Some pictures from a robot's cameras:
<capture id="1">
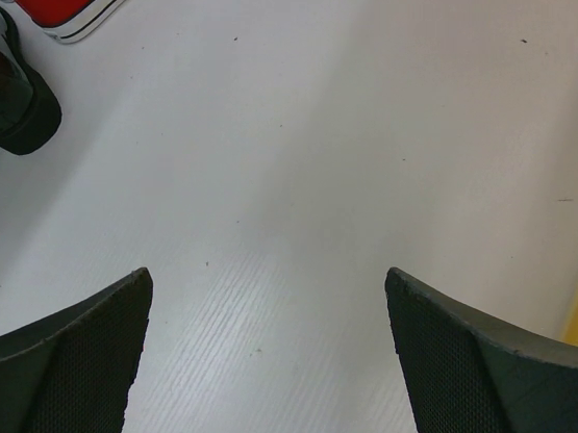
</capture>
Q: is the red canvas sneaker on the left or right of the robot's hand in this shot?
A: left
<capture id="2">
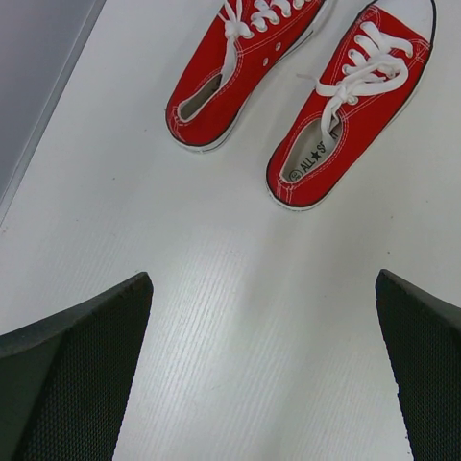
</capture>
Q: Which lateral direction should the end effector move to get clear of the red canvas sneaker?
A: left
